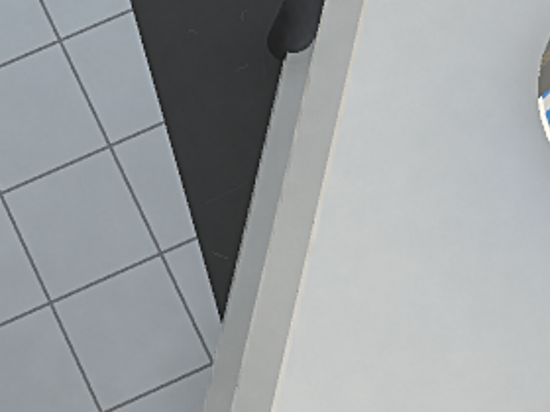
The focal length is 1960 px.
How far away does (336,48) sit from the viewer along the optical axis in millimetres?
767

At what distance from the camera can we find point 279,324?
74.1 cm

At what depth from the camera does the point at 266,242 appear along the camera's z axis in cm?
88.3

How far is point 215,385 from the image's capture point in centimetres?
86.6
